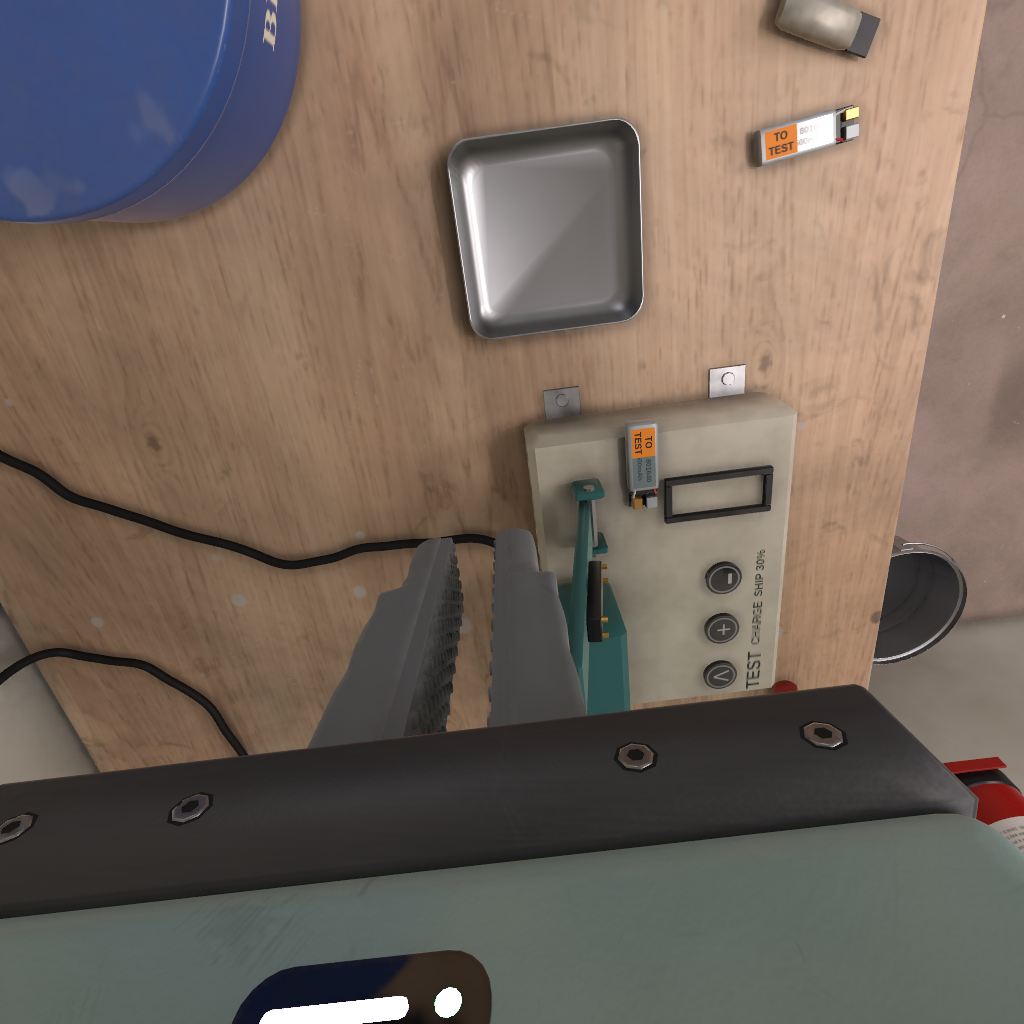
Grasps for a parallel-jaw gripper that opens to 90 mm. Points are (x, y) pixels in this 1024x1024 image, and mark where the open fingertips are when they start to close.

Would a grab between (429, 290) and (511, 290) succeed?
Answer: Yes

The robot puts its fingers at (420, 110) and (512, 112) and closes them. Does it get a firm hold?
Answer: No

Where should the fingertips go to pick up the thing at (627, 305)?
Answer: [[602, 228], [656, 221]]

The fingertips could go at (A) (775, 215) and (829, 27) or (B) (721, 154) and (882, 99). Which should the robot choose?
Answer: B

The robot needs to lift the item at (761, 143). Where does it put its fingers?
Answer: [[800, 91], [803, 179]]

